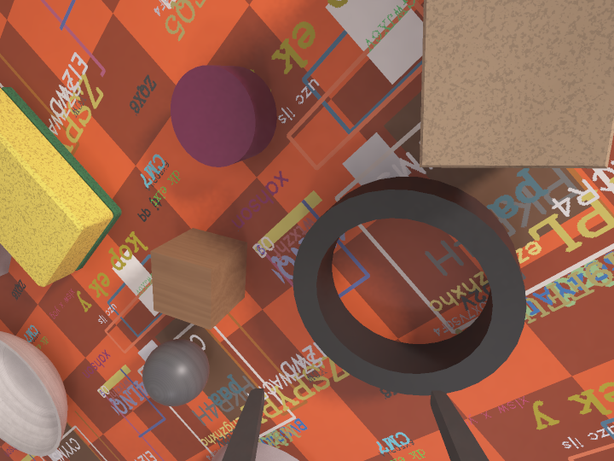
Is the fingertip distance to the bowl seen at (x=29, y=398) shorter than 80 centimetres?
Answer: yes
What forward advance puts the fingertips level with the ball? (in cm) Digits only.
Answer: 10.1
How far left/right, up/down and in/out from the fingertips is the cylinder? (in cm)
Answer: 5.1 left, 7.4 up and 9.1 forward
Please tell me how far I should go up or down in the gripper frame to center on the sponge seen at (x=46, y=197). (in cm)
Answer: 2.8 up
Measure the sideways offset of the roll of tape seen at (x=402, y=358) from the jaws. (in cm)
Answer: 3.4 right
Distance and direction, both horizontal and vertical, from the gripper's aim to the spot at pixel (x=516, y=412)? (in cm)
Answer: 9.1 right and 6.7 down
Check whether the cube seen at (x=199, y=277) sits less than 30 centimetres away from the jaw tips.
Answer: yes
